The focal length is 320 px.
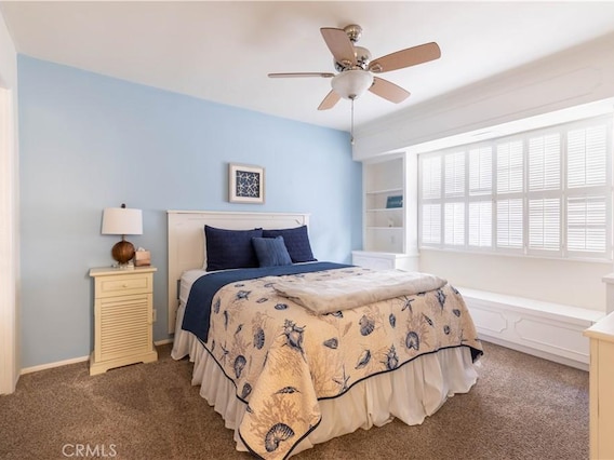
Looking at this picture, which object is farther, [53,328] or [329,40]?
[53,328]

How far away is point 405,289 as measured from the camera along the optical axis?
2.07m

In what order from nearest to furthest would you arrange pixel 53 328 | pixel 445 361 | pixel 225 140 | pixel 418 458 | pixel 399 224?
1. pixel 418 458
2. pixel 445 361
3. pixel 53 328
4. pixel 225 140
5. pixel 399 224

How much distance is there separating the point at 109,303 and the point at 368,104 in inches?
124

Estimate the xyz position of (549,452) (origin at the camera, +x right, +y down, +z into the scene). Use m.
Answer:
(1.23, 1.13, 1.59)

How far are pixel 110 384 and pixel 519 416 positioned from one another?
2726 mm

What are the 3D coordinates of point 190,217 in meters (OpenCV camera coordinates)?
(-1.17, -0.13, 3.33)

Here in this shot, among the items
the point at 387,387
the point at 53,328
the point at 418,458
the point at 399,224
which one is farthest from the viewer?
the point at 399,224

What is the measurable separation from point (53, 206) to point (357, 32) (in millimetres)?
2709

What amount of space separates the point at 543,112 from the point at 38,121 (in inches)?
163

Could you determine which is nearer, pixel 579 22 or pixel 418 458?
pixel 418 458

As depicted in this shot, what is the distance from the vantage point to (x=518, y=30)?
2.17 metres

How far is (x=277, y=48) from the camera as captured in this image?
2.42 m

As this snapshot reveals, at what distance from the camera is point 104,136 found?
2.91 meters

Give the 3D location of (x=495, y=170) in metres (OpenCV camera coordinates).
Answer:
(2.10, -0.67, 3.53)

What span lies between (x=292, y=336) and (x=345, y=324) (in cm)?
32

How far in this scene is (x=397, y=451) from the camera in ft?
5.31

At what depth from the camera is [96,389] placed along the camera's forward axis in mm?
2319

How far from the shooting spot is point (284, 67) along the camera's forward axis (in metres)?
2.72

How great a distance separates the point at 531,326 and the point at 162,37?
3.77 m

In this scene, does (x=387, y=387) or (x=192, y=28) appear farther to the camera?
(x=192, y=28)

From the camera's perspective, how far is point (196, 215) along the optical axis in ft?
11.0

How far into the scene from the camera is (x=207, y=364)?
2244 mm
